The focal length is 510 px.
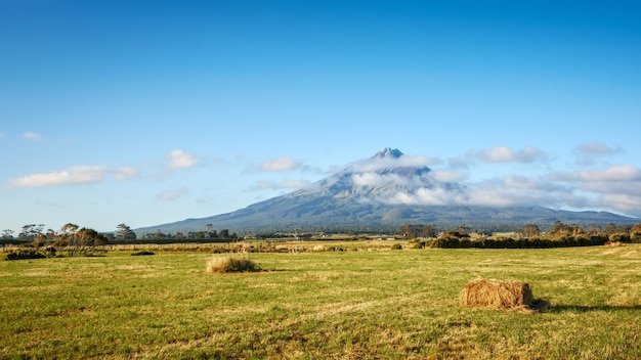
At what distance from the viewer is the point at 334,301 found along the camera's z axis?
65.9 feet

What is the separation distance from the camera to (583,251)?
201 ft

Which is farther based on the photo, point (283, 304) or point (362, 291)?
point (362, 291)

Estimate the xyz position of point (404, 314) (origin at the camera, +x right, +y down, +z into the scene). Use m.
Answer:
(2.80, 4.47, 16.88)

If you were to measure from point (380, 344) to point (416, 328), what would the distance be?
205 cm

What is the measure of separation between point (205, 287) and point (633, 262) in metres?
33.5

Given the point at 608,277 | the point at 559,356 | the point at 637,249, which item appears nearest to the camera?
the point at 559,356

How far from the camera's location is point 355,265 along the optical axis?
4069cm

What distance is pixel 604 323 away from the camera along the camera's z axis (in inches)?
605

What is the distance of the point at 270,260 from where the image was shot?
49.9 m

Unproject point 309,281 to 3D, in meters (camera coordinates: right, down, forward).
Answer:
(-0.58, 5.53, 27.59)

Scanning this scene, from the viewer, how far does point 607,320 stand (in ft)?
51.9

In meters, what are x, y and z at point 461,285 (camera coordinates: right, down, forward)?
(6.81, 5.12, 24.59)

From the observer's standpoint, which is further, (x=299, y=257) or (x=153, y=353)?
(x=299, y=257)

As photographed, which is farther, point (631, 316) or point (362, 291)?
point (362, 291)

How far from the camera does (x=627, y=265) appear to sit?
1444 inches

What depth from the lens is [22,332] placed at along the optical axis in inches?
579

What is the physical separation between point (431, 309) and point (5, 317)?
47.5ft

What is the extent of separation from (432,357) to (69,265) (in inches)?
1595

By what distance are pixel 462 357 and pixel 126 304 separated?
539 inches

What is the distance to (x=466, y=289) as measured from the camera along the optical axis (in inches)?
741

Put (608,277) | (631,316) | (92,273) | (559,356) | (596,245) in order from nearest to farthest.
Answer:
(559,356), (631,316), (608,277), (92,273), (596,245)

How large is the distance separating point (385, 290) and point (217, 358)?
41.5 feet
